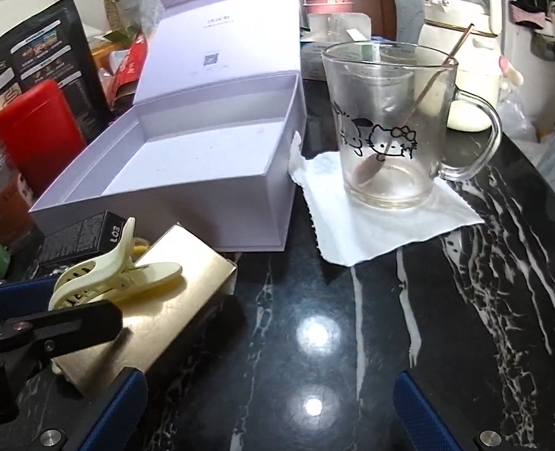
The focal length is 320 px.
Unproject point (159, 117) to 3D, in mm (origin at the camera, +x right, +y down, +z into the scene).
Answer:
(-153, -148, 383)

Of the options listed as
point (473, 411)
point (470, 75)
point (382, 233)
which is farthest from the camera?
point (470, 75)

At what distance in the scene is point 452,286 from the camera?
0.165m

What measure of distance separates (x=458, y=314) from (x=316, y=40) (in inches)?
18.09

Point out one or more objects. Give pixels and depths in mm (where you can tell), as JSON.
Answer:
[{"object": "clip", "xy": [112, 272], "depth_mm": 123}, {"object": "white napkin", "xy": [380, 215], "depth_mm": 216}, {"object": "glass mug", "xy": [394, 127]}, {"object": "black marble table", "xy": [380, 339], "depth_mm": 150}, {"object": "cream kettle", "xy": [461, 46]}, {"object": "red canister", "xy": [40, 122], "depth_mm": 288}]

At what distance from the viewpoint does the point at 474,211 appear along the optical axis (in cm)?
20.7

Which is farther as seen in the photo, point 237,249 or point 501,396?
point 237,249

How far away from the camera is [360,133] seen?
0.607ft

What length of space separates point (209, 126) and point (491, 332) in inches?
14.55

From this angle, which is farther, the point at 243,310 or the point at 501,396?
the point at 243,310

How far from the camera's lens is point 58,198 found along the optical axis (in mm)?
255

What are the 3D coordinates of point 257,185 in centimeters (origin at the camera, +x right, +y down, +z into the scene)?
(-1.1, -2.3, 17.7)

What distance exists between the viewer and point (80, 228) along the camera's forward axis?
180mm

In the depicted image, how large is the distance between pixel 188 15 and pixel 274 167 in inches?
15.25

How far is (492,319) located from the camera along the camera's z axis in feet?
0.471

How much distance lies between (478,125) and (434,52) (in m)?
0.152

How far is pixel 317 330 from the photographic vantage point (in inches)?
6.29

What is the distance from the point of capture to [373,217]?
215 mm
